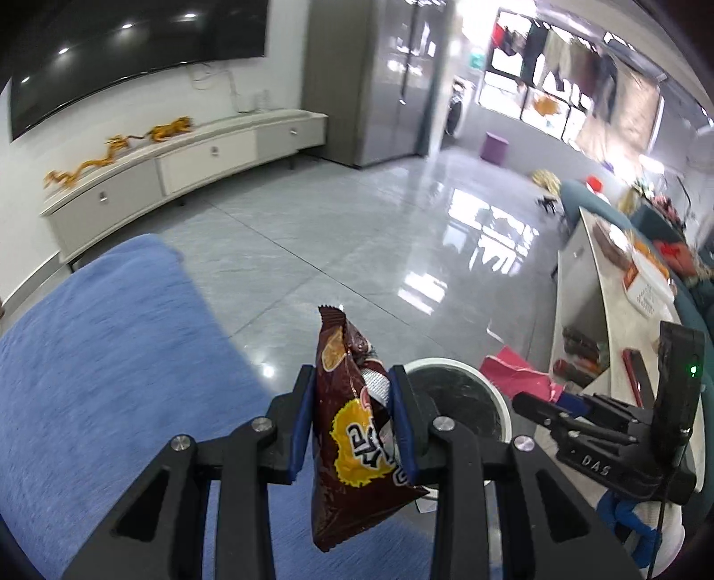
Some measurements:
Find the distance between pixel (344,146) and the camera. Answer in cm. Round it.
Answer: The camera is 169 cm from pixel (344,146).
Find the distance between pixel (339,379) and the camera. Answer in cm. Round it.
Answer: The camera is 10 cm from pixel (339,379).
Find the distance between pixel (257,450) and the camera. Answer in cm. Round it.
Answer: The camera is 7 cm from pixel (257,450).
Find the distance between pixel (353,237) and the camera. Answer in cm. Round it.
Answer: The camera is 117 cm from pixel (353,237).
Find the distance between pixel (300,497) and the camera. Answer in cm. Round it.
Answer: The camera is 14 cm from pixel (300,497).
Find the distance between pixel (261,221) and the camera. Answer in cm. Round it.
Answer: The camera is 119 cm from pixel (261,221).
